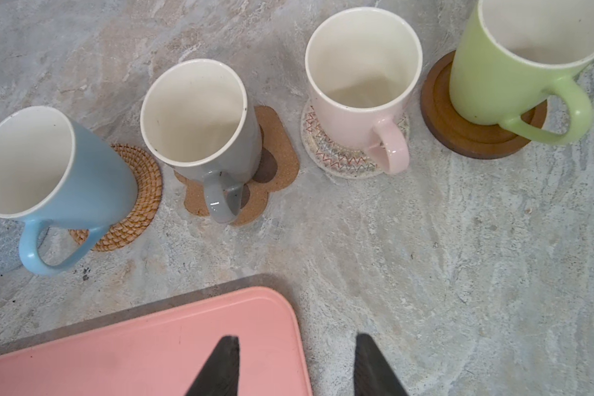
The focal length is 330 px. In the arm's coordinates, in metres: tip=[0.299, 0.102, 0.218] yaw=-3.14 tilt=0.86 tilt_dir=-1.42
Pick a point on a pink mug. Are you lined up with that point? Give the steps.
Pink mug: at (363, 49)
Going straight down, the gripper lands at: (332, 321)
Gap right in the image ≈ 0.036 m
Gap up in the image ≈ 0.193 m
Image right, in the arm's axes = (cos(yaw), sin(yaw)) = (cos(-3.14), sin(-3.14)) = (-1.000, -0.002)
Image up, in the arm's axes = (-sin(yaw), cos(yaw)) = (0.002, -1.000)
Move = gap right × image right + gap up × image up = 0.036 × (-1.000, -0.002) + 0.193 × (0.002, -1.000) = (-0.036, -0.193) m
Goal = tip + move = (0.299, 0.102) + (-0.036, -0.193) = (0.263, -0.091) m
Length of the move = √((-0.036)² + (-0.193)²) = 0.196 m
Lined up (within 0.02 m)? 0.196 ≥ 0.02, so no
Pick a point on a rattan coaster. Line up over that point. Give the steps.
Rattan coaster: at (125, 231)
Going straight down, the gripper lands at: (332, 321)
Gap right in the image ≈ -0.204 m
Gap up in the image ≈ 0.074 m
Image right, in the arm's axes = (cos(yaw), sin(yaw)) = (cos(-3.14), sin(-3.14)) = (-1.000, -0.002)
Image up, in the arm's axes = (-sin(yaw), cos(yaw)) = (0.002, -1.000)
Move = gap right × image right + gap up × image up = -0.204 × (-1.000, -0.002) + 0.074 × (0.002, -1.000) = (0.204, -0.074) m
Goal = tip + move = (0.299, 0.102) + (0.204, -0.074) = (0.503, 0.028) m
Length of the move = √(0.204² + (-0.074)²) = 0.217 m
Already lined up (within 0.02 m)? 0.217 ≥ 0.02, so no
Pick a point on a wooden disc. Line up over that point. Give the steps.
Wooden disc: at (482, 142)
Going straight down, the gripper lands at: (332, 321)
Gap right in the image ≈ 0.142 m
Gap up in the image ≈ 0.143 m
Image right, in the arm's axes = (cos(yaw), sin(yaw)) = (cos(-3.14), sin(-3.14)) = (-1.000, -0.002)
Image up, in the arm's axes = (-sin(yaw), cos(yaw)) = (0.002, -1.000)
Move = gap right × image right + gap up × image up = 0.142 × (-1.000, -0.002) + 0.143 × (0.002, -1.000) = (-0.142, -0.143) m
Goal = tip + move = (0.299, 0.102) + (-0.142, -0.143) = (0.157, -0.041) m
Length of the move = √((-0.142)² + (-0.143)²) = 0.202 m
Already lined up (within 0.02 m)? 0.202 ≥ 0.02, so no
